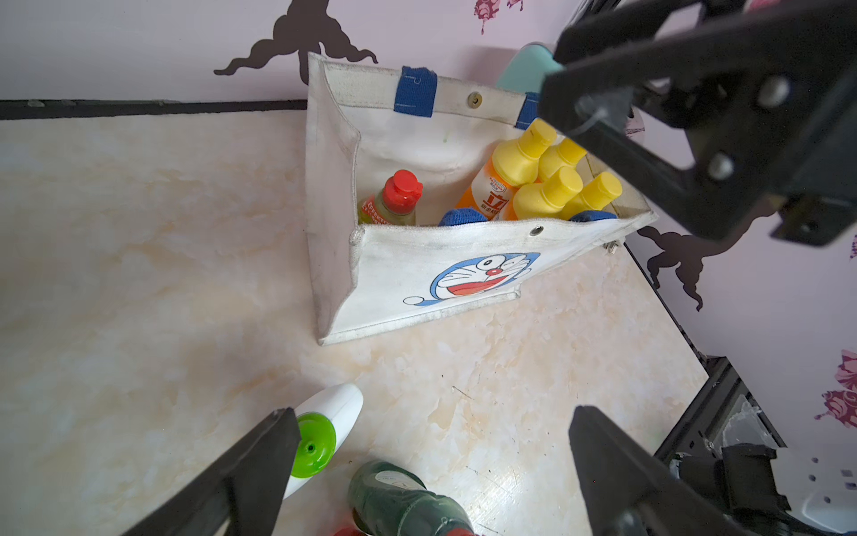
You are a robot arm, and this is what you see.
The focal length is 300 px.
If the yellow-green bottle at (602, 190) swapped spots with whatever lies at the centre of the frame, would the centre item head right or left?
Right
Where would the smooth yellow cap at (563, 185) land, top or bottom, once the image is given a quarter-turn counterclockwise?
Top
